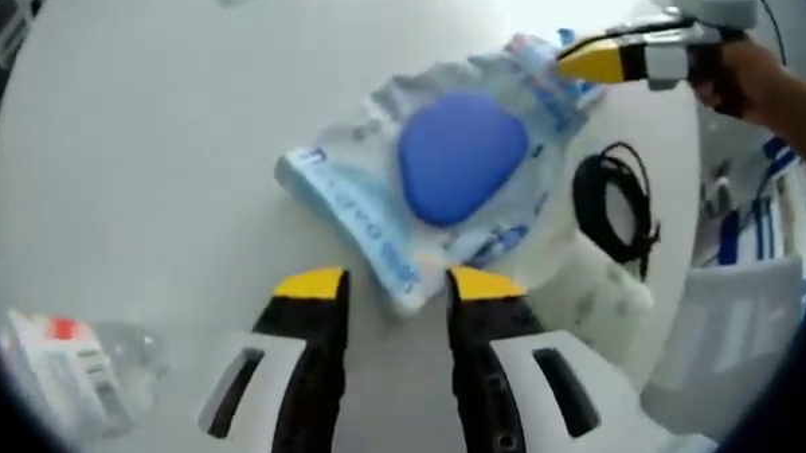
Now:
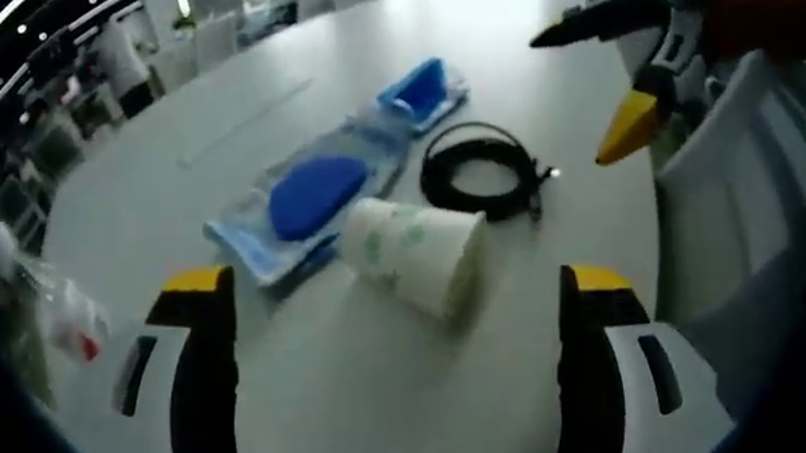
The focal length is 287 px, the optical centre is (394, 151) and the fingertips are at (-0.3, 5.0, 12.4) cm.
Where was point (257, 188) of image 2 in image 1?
[375, 105]
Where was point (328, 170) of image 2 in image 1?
[488, 121]
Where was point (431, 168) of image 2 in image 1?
[590, 180]
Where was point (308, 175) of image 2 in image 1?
[461, 116]
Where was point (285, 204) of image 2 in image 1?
[428, 160]
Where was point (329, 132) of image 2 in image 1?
[485, 58]
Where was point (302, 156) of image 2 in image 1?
[450, 81]
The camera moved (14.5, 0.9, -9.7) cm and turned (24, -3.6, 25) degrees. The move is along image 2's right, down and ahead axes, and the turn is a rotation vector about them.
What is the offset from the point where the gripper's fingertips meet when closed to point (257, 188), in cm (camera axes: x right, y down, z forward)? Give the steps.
Match in image 1: (375, 105)
Lens distortion: too large to triangulate
Depth by eye ≈ 26.9 cm
Right of the camera ≈ -14.1 cm
Down from the camera ≈ 3.9 cm
Offset = (right, down, depth) - fingertips = (-14.1, 3.9, 26.9) - (-0.3, 5.0, 12.4) = (-13.8, -1.1, 14.5) cm
Is that point where the fingertips would close? no
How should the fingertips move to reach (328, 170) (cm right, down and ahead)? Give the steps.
Match in image 1: (488, 121)
Lens distortion: small
Corrected for the turn = (488, 121) rotated by (-24, 3.6, -25) degrees = (514, 197)
Parallax in x = 514 - 328 = 186 px
Pixels from centre = 514 - 394 = 120 px
Depth = (focal length · move right - pixels from centre · move ahead) / parallax = (287 · 14.5 - 120 · (-9.7)) / 186 = (4161.5 - (-1164)) / 186 = 5325.5 / 186 = 28.6 cm
Right of the camera = (x - centre x) · depth / focal length = (328 - 394) · 28.6 / 287 = -6.6 cm
Down from the camera = (y - centre y) · depth / focal length = (170 - 151) · 28.6 / 287 = 1.9 cm
Offset = (right, down, depth) - fingertips = (-6.6, 1.9, 28.6) - (-0.3, 5.0, 12.4) = (-6.3, -3.1, 16.2) cm
Is that point where the fingertips would close? no
